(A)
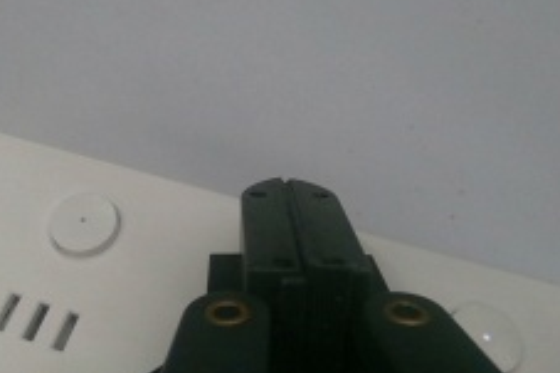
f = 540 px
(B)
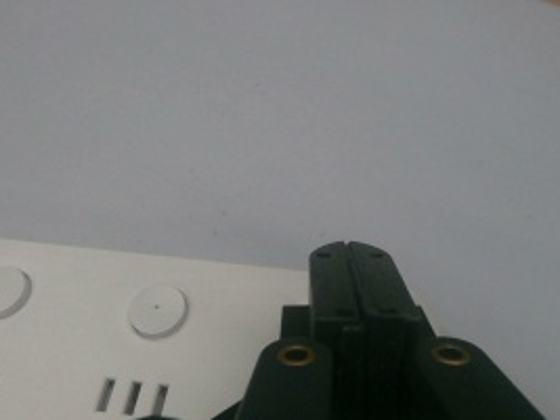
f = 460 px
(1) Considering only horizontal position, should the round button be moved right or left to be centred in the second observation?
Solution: right
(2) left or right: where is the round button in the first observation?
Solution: left
